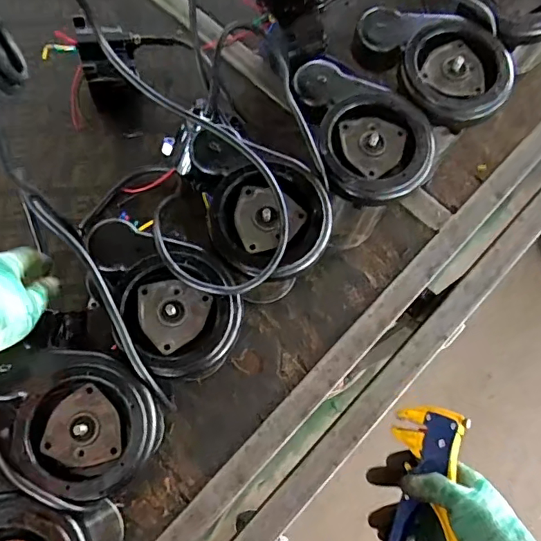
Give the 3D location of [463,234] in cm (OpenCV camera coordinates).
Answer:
(25.5, -4.6, 66.6)

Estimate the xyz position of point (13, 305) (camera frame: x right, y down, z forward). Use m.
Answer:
(-0.209, 0.029, 0.391)

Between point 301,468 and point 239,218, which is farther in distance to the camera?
point 301,468

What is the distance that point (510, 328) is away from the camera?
1416 millimetres

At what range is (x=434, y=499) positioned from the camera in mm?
432

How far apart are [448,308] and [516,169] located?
210 millimetres

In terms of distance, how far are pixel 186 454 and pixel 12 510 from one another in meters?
0.219

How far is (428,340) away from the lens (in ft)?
2.051

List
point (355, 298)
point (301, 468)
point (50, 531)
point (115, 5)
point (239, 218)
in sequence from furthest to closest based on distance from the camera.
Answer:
point (115, 5) > point (355, 298) > point (301, 468) > point (239, 218) > point (50, 531)

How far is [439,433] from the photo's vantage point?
47.4 centimetres

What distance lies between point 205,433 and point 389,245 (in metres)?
0.338

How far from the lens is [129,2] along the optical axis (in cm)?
76.5

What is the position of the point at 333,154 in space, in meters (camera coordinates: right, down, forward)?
(0.061, -0.111, 0.493)

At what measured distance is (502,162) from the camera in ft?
2.242

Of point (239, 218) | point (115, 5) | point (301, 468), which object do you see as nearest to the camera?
point (239, 218)

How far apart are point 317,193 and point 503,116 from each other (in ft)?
1.277

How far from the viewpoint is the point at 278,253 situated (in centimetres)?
45.0

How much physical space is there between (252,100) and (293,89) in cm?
22.0

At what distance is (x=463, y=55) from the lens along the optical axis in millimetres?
534

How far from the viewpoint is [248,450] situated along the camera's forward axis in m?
0.572

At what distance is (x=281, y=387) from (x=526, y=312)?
108.7 centimetres

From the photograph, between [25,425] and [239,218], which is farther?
[239,218]

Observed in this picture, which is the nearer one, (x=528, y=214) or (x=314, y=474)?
(x=314, y=474)
